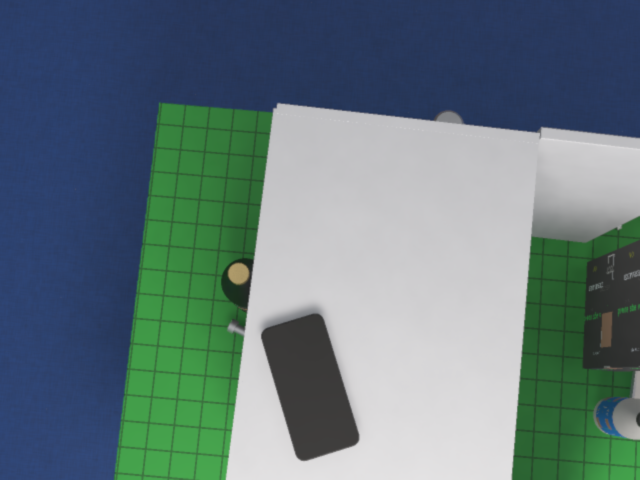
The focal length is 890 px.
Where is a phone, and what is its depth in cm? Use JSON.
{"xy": [310, 387], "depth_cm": 96.1}
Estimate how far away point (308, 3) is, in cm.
240.4
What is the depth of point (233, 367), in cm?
158.1
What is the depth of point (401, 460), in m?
0.96
